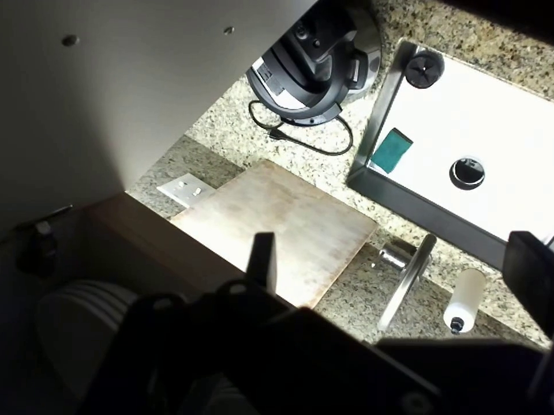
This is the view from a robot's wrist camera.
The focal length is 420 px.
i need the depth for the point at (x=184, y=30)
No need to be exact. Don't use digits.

Thirty centimetres

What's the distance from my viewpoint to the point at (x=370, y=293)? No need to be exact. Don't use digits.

Ninety-nine centimetres

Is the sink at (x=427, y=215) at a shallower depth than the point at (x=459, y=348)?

No

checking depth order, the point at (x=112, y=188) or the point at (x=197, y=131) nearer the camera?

The point at (x=112, y=188)

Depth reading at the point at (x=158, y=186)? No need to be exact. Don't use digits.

One hundred fifteen centimetres

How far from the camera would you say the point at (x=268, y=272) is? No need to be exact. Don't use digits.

Thirteen centimetres

